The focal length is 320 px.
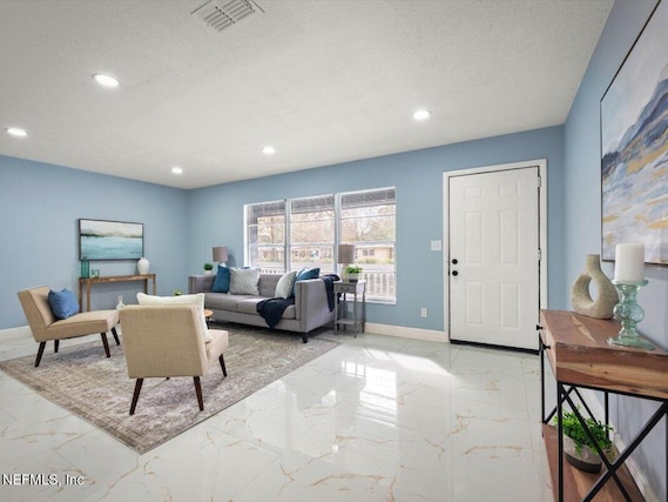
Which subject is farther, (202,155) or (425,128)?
(202,155)

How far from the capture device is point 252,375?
2929 millimetres

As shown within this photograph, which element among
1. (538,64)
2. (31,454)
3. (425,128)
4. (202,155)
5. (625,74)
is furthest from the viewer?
(202,155)

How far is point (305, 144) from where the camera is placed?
387cm

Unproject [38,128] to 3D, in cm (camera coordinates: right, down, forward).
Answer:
(-309, -128, 326)

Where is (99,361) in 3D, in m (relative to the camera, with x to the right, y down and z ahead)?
(-2.47, 1.16, 3.29)

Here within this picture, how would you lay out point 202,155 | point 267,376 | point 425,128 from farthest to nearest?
point 202,155, point 425,128, point 267,376

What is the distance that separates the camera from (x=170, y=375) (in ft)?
7.41

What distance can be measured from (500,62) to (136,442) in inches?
136

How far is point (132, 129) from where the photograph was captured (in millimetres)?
3353

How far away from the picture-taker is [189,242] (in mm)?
6508

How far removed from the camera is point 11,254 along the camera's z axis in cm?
422

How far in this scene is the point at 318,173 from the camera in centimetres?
495

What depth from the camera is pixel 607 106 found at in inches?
69.1

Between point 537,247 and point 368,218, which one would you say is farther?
point 368,218

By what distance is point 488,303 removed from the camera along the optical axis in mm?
3720

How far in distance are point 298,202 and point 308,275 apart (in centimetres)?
142

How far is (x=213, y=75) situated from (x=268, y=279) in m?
3.27

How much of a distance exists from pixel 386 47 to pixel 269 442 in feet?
8.48

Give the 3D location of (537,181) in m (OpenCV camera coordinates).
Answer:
(2.21, -0.75, 3.47)

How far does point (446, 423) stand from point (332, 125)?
2.83 metres

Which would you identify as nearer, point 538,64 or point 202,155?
point 538,64

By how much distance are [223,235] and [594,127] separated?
18.1 ft
